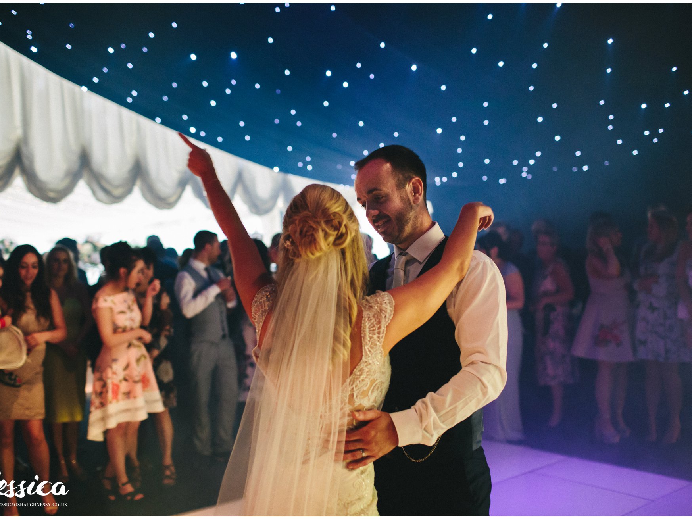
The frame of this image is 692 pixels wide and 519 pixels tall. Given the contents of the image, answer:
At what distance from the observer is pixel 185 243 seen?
4.26 metres

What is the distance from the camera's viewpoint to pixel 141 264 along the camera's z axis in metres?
3.52

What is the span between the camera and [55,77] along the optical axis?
3561mm

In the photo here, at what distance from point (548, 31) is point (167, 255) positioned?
3258mm

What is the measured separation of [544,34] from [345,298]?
337cm

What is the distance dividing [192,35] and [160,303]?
70.5 inches

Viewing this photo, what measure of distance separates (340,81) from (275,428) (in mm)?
3358

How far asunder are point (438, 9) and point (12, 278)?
316 centimetres

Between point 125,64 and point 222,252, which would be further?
point 222,252

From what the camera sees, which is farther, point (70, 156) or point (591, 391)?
point (591, 391)

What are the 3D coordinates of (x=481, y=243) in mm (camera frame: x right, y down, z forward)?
(1205, -142, 4820)

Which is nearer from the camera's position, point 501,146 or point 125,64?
point 125,64

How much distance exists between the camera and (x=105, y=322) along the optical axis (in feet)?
10.7

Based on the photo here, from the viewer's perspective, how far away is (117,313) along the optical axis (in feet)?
10.9

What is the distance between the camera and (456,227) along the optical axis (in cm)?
159

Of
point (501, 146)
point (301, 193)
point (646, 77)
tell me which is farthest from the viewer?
point (501, 146)

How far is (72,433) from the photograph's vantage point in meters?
3.42

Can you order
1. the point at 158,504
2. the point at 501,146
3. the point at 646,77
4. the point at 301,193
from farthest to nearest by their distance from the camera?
the point at 501,146 > the point at 646,77 > the point at 158,504 > the point at 301,193

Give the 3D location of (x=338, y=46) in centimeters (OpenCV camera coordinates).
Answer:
(-5, -151, 386)

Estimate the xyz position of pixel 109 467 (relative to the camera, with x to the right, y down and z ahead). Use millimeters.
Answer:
(-1478, 1299, 3380)

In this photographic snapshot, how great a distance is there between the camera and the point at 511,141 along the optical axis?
4.84m

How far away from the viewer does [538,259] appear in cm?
471

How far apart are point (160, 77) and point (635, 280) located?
12.3ft
